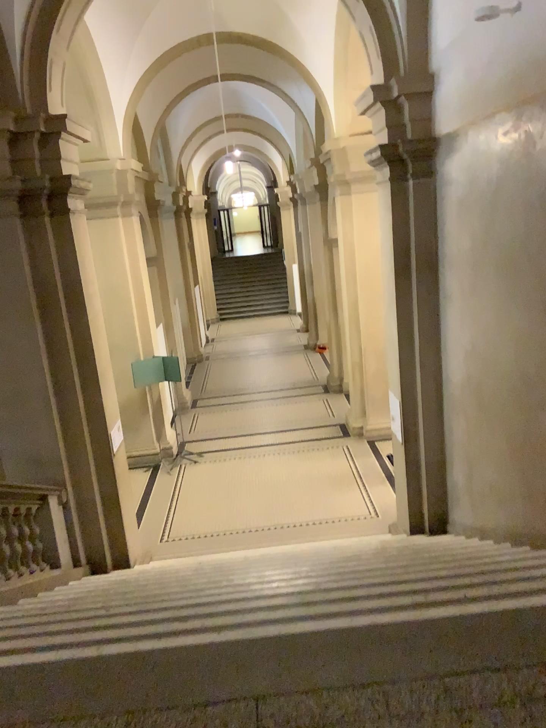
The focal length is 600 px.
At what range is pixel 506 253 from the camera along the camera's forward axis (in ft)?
12.8

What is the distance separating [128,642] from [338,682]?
940 millimetres

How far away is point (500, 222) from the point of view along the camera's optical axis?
393 centimetres

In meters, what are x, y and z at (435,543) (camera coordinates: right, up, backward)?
(1.14, -1.31, -4.22)

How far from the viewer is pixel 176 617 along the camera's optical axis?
281 cm

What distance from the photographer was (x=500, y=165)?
12.5 ft

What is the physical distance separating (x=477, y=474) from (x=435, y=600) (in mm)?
2388

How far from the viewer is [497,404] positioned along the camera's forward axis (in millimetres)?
4301

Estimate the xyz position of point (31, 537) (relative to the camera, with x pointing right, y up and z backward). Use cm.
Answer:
(-189, -143, -475)

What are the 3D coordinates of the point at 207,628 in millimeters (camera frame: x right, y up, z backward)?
(-267, -1136, -2521)

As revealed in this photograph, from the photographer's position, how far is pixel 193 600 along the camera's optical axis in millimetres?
3113

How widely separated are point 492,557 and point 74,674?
7.46ft

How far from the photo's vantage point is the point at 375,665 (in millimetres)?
2039

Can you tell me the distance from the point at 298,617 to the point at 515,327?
7.96 ft

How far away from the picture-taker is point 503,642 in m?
2.11

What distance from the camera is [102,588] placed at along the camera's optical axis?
3.65m
